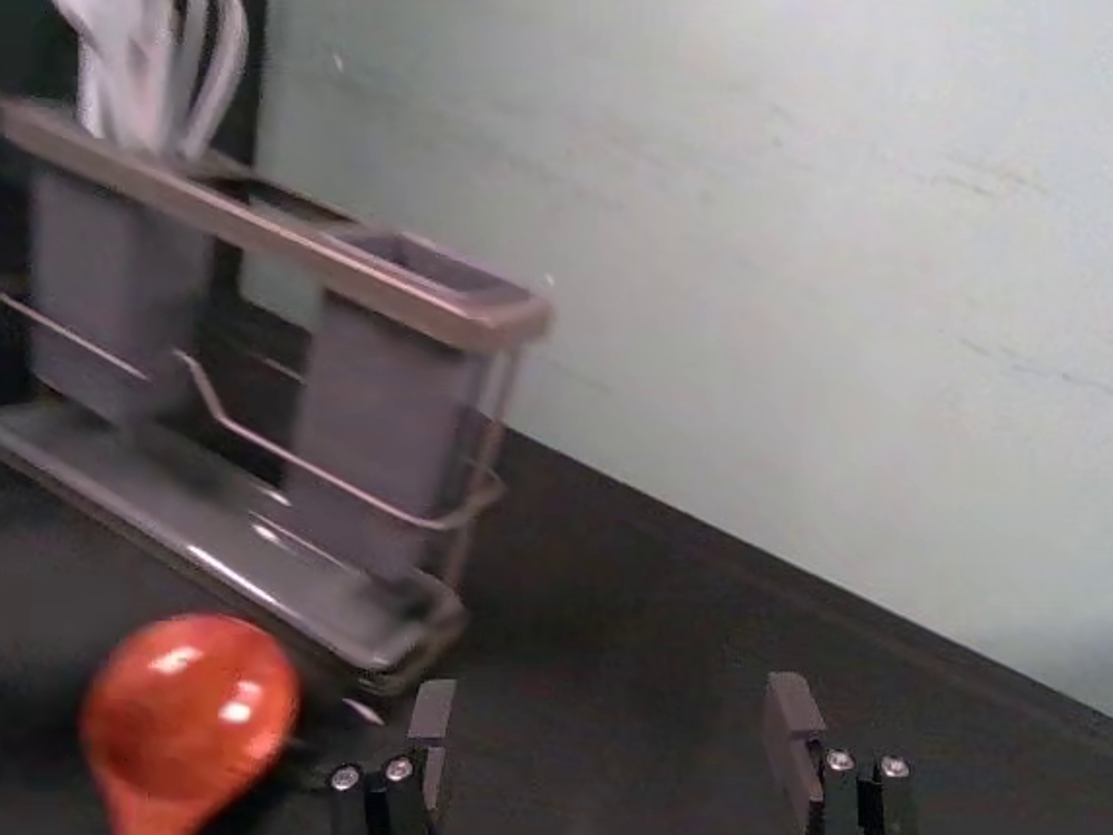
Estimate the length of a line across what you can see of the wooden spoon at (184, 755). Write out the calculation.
Actual span ≈ 5.9 cm
Edge pixels: (97, 676), (233, 799)
Apparent span = √((233 - 97)² + (799 - 676)²) = 183 px
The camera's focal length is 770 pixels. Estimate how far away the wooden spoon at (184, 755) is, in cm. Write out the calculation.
Distance = focal length × actual span / apparent span = 770 × 5.9 / 183 = 24.8 cm
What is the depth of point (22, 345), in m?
0.464
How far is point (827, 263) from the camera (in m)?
0.733
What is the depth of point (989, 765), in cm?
38.5
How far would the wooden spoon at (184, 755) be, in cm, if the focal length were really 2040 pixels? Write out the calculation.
Distance = focal length × actual span / apparent span = 2040 × 5.9 / 183 = 65.8 cm
